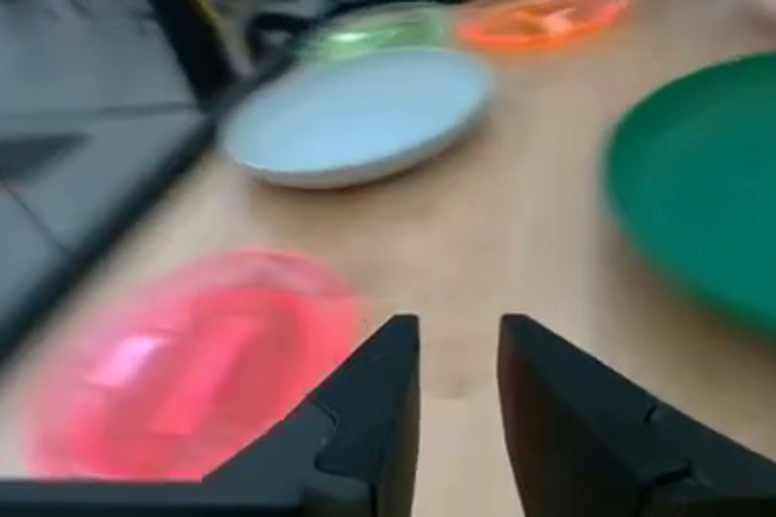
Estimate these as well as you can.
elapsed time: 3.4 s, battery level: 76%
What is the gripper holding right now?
Nothing, its jaws are open and empty.

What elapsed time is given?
The elapsed time is 3.4 s.

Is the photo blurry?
Yes, much of the photo is blurry.

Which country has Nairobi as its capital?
Kenya

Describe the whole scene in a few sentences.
Several plates in different colours, including pink-red, pale blue and green ones, are spread over a light wood-coloured surface. Two dark gripper jaws reach in from the bottom of the view. A grey tiled area that looks like a floor shows at the upper left, beyond the dark edge of the surface.

Still short of the pink-red plate located at <196, 365> after the jaws advance 3.7 inches straight ahead? Yes or no?
yes

